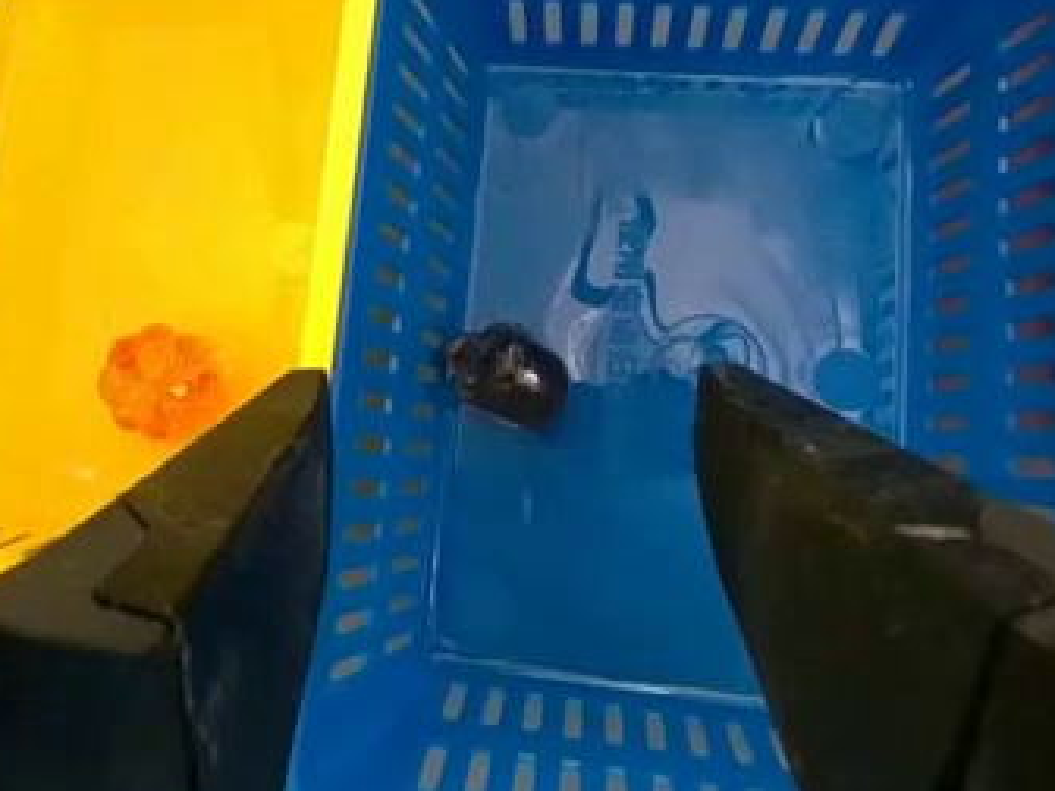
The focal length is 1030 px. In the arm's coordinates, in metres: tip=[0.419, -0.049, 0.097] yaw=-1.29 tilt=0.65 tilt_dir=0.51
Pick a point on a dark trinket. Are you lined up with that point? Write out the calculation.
Dark trinket: pixel (507, 371)
Going straight down, the gripper lands at: (545, 486)
Error right in the image ~ -0.006 m
Error up in the image ~ 0.019 m
Image right, in the arm's axes = (cos(yaw), sin(yaw)) = (cos(-1.29), sin(-1.29)) = (0.277, -0.961)
Image up, in the arm's axes = (-sin(yaw), cos(yaw)) = (0.961, 0.277)
Move = error right * image right + error up * image up = -0.006 * (0.277, -0.961) + 0.019 * (0.961, 0.277) = (0.017, 0.011) m
Target = tip + move = (0.419, -0.049) + (0.017, 0.011) = (0.436, -0.038) m
Length of the move = sqrt(0.017**2 + 0.011**2) = 0.02025 m
Lined up (within 0.02 m)? 0.02025 >= 0.02, so no
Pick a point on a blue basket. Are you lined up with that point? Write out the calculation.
Blue basket: pixel (748, 293)
Going straight down, the gripper lands at: (545, 486)
Error right in the image ~ 0.041 m
Error up in the image ~ 0.036 m
Image right, in the arm's axes = (cos(yaw), sin(yaw)) = (cos(-1.29), sin(-1.29)) = (0.277, -0.961)
Image up, in the arm's axes = (-sin(yaw), cos(yaw)) = (0.961, 0.277)
Move = error right * image right + error up * image up = 0.041 * (0.277, -0.961) + 0.036 * (0.961, 0.277) = (0.046, -0.029) m
Target = tip + move = (0.419, -0.049) + (0.046, -0.029) = (0.465, -0.078) m
Length of the move = sqrt(0.046**2 + (-0.029)**2) = 0.054 m
Lined up (within 0.02 m)? 0.054 >= 0.02, so no
